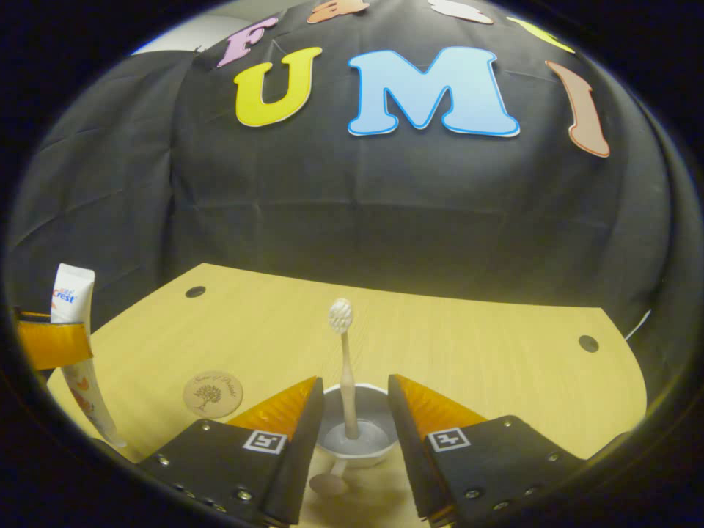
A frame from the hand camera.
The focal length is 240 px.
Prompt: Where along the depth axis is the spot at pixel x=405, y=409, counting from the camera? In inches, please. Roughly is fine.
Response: about 4 inches

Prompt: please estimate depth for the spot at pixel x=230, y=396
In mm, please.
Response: about 207 millimeters

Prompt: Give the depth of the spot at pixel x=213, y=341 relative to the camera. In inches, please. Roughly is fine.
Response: about 12 inches

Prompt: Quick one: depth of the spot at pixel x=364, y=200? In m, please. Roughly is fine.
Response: about 0.49 meters

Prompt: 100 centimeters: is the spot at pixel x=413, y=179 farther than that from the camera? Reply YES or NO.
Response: NO

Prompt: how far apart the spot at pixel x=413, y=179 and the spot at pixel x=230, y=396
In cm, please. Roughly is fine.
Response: about 50 centimeters

